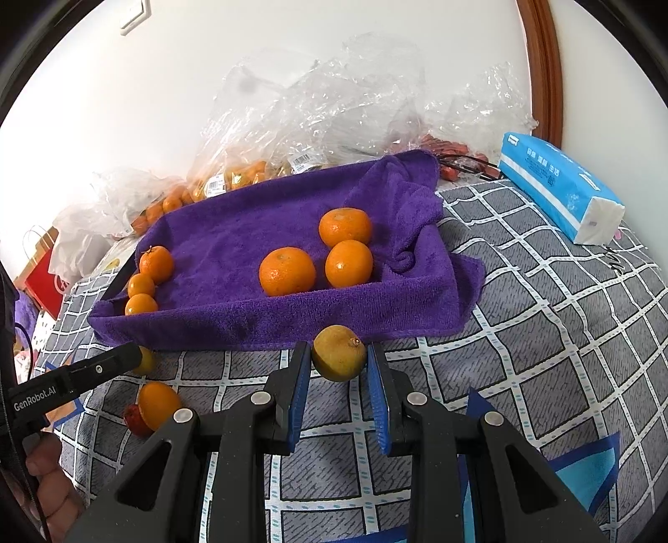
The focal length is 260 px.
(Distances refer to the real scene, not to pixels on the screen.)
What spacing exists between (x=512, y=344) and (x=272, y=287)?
0.16 metres

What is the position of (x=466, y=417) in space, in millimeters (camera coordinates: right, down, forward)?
(41, 43, 67)

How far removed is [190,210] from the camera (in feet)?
0.99

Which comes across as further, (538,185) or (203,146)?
(203,146)

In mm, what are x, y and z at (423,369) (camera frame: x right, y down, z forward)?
(47, 46, 131)

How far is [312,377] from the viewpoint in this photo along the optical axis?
14.0 cm

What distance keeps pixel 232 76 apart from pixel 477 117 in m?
0.38

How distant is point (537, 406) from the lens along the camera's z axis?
0.09 metres

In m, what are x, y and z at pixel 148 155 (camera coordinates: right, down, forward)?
(-0.422, -0.287, 0.400)

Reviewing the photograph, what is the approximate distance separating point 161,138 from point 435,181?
53.4 centimetres

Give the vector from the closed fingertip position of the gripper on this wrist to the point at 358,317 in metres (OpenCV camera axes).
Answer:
(0.009, -0.018, 0.012)

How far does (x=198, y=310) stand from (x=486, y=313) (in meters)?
0.18

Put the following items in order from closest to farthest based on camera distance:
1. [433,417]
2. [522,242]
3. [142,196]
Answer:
1. [433,417]
2. [522,242]
3. [142,196]

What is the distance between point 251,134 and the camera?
35.2 cm

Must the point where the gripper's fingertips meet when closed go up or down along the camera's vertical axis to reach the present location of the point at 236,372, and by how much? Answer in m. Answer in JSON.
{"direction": "down", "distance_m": 0.021}

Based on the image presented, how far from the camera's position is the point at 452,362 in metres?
0.13

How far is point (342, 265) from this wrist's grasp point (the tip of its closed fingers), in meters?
0.06

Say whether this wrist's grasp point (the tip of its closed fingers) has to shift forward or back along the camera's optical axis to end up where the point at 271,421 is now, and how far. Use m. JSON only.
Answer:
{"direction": "back", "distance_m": 0.059}

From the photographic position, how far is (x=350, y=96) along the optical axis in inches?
10.26

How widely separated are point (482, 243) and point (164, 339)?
0.840 ft

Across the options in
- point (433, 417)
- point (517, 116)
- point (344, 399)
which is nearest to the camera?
point (433, 417)

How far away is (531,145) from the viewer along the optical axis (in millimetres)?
192

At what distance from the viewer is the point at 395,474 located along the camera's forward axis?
92mm

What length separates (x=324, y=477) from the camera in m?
0.10

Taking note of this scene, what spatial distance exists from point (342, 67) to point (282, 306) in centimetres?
26.3

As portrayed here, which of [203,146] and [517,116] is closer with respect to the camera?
[517,116]
